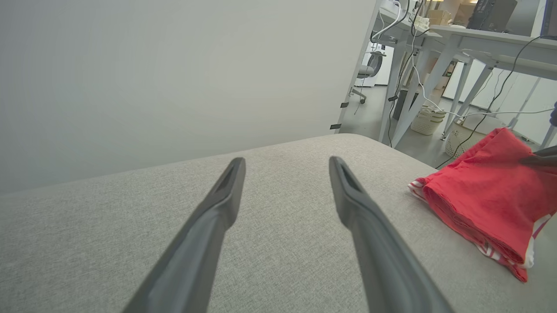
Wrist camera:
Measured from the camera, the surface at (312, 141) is 0.53 m away.
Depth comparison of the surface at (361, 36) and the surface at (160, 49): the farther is the surface at (361, 36).
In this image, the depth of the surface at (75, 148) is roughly 0.43 m.
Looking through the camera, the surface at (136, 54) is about 0.42 m away.
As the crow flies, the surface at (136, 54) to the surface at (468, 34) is 1.28 m.
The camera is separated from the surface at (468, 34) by 0.90 m.
